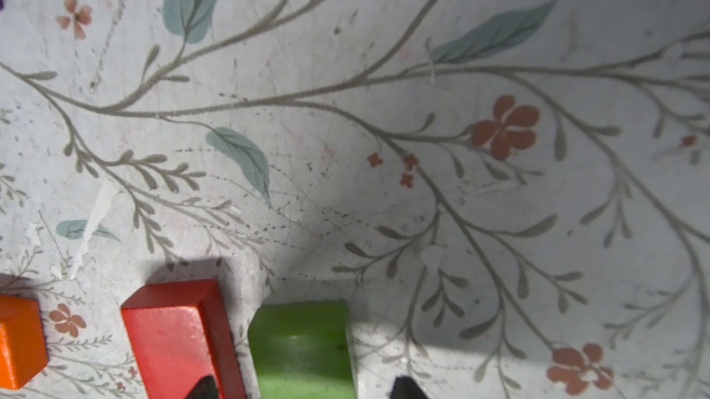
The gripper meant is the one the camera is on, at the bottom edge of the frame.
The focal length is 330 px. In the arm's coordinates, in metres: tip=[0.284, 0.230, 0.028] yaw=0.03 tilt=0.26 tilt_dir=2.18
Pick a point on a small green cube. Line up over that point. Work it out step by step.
Small green cube: at (299, 342)
Going straight down, the gripper lands at: (313, 381)
Gap right in the image ~ -0.005 m
Gap up in the image ~ 0.012 m
Image right, in the arm's axes = (cos(yaw), sin(yaw)) = (cos(0.03), sin(0.03)) = (1.000, 0.030)
Image up, in the arm's axes = (-sin(yaw), cos(yaw)) = (-0.030, 1.000)
Move = gap right * image right + gap up * image up = -0.005 * (1.000, 0.030) + 0.012 * (-0.030, 1.000) = (-0.005, 0.012) m
Target = tip + move = (0.284, 0.230) + (-0.005, 0.012) = (0.279, 0.242) m
Distance to move = sqrt((-0.005)**2 + 0.012**2) = 0.013 m
Lined up before the move (within 0.02 m)? 0.013 < 0.02, so yes
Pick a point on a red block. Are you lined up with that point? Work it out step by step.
Red block: at (174, 315)
Going straight down, the gripper lands at: (313, 381)
Gap right in the image ~ -0.044 m
Gap up in the image ~ 0.015 m
Image right, in the arm's axes = (cos(yaw), sin(yaw)) = (cos(0.03), sin(0.03)) = (1.000, 0.030)
Image up, in the arm's axes = (-sin(yaw), cos(yaw)) = (-0.030, 1.000)
Move = gap right * image right + gap up * image up = -0.044 * (1.000, 0.030) + 0.015 * (-0.030, 1.000) = (-0.044, 0.014) m
Target = tip + move = (0.284, 0.230) + (-0.044, 0.014) = (0.240, 0.244) m
Distance to move = sqrt((-0.044)**2 + 0.014**2) = 0.046 m
Lined up (within 0.02 m)? 0.046 >= 0.02, so no
